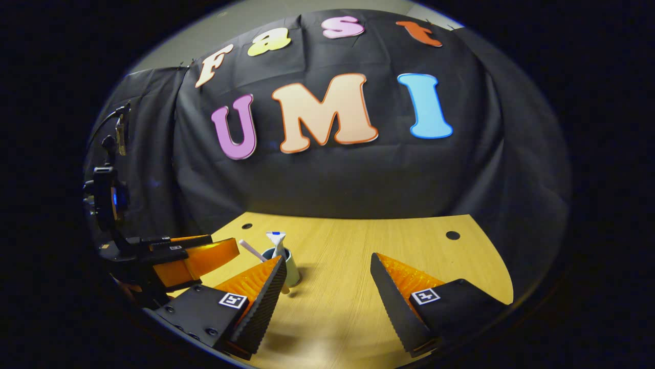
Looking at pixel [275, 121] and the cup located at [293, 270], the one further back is pixel [275, 121].
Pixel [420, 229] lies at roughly 487 mm from the camera.
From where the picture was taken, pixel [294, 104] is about 522 mm away.
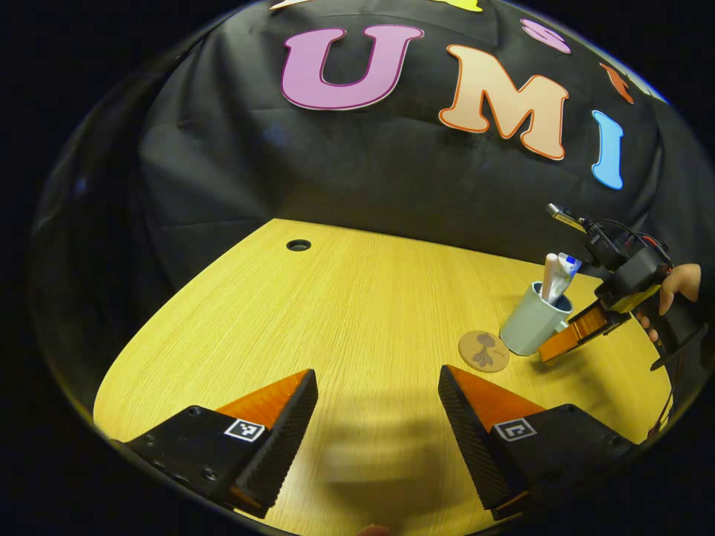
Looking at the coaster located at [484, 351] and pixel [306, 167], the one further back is pixel [306, 167].
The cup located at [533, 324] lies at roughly 255 mm from the camera.
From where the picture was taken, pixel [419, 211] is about 540 mm away.
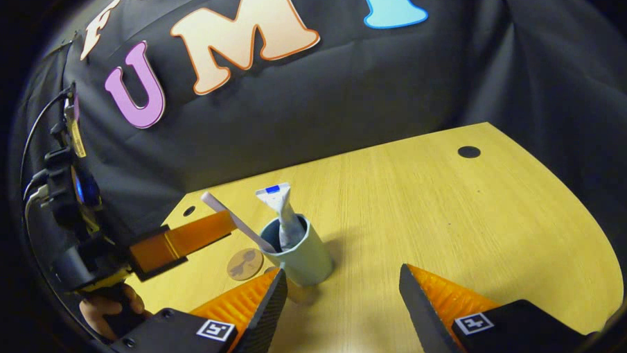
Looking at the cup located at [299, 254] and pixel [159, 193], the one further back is pixel [159, 193].
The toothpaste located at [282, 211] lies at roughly 271 mm from the camera.
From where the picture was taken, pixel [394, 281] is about 246 mm away.
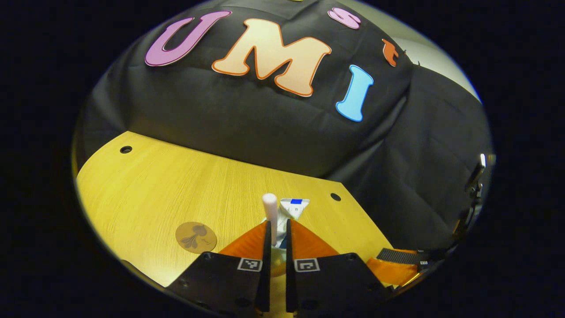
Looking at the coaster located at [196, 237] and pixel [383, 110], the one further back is pixel [383, 110].
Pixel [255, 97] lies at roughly 401 mm from the camera.
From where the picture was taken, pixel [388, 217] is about 513 mm away.
